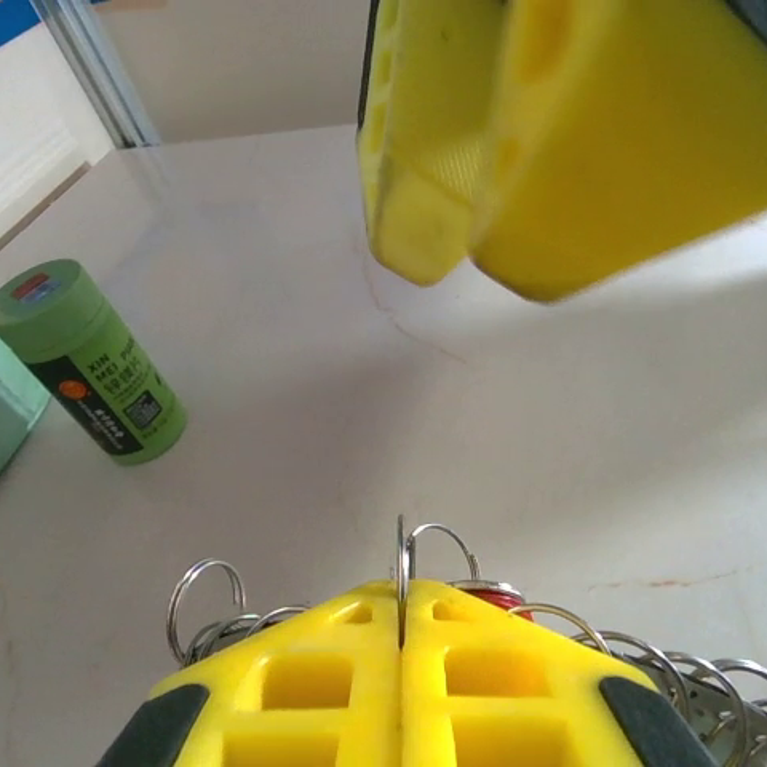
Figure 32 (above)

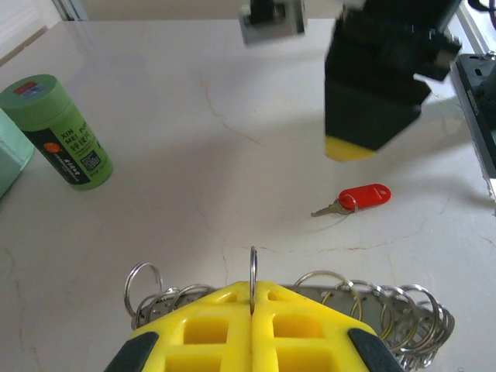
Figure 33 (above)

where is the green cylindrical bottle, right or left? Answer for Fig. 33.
left
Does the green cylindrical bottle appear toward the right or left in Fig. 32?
left
